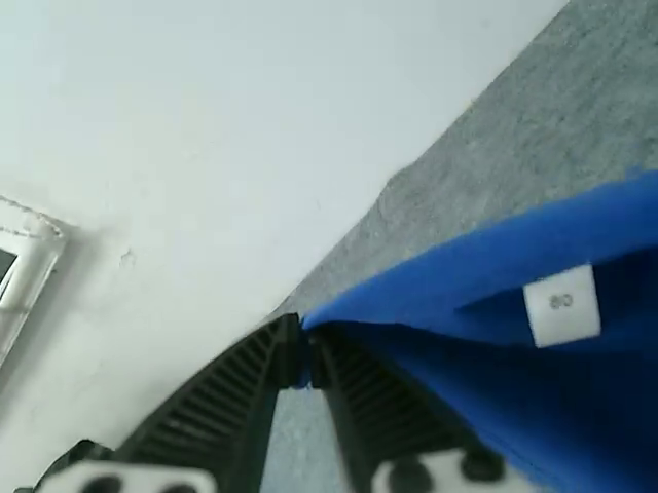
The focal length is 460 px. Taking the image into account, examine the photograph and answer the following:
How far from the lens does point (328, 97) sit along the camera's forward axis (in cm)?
44.7

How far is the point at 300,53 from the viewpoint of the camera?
1.389 ft

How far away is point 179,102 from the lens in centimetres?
43.8

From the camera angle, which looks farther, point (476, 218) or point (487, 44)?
point (487, 44)

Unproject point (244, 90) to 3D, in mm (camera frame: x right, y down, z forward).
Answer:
(-78, -148, 438)

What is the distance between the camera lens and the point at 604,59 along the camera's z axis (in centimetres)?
34.0

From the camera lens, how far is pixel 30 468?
31.45 inches

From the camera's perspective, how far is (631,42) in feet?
1.069

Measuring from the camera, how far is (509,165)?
37.1 centimetres

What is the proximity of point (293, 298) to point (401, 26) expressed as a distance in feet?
1.069

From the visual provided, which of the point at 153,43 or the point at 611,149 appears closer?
the point at 611,149

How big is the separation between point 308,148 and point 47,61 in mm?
245

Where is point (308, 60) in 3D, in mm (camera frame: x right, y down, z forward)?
(-16, -172, 427)

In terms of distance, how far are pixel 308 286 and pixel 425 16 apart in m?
0.310

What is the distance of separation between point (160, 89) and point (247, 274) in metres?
0.233

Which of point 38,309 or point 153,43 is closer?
point 153,43

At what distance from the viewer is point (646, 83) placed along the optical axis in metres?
0.301
